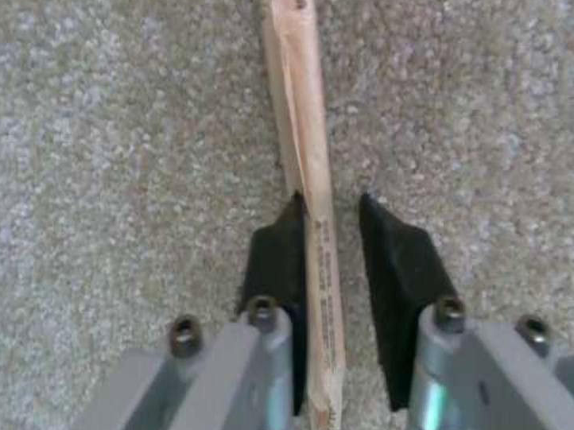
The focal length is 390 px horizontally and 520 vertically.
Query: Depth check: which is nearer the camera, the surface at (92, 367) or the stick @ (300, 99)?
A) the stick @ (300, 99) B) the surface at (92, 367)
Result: A)
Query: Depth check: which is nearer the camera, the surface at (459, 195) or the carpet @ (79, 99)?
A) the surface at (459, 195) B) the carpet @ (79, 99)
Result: A)
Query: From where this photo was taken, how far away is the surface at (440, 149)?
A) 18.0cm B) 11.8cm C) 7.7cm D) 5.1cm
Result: B)
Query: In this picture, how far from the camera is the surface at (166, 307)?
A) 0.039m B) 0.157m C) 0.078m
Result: B)
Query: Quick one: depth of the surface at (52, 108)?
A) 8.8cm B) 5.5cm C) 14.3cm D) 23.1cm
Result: C)
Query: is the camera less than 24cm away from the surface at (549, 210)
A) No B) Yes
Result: B)
